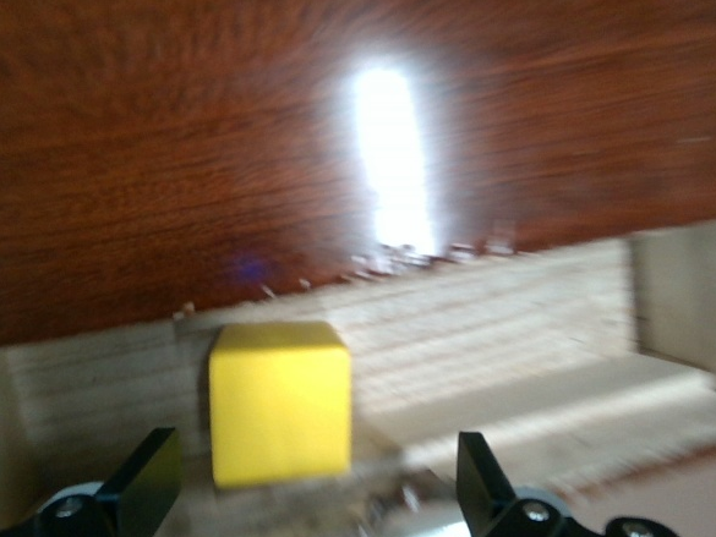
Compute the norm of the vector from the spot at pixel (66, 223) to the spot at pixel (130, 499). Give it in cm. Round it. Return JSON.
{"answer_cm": 7}
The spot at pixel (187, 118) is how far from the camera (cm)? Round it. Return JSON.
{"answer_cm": 12}
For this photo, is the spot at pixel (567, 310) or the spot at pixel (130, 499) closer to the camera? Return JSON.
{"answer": "spot at pixel (130, 499)"}
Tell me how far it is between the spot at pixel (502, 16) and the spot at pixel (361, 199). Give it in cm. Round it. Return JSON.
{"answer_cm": 7}
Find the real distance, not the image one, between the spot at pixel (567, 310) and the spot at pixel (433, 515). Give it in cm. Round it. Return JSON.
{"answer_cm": 12}
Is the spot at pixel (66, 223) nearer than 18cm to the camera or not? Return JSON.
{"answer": true}
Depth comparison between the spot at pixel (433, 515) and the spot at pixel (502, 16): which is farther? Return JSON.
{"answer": "spot at pixel (433, 515)"}
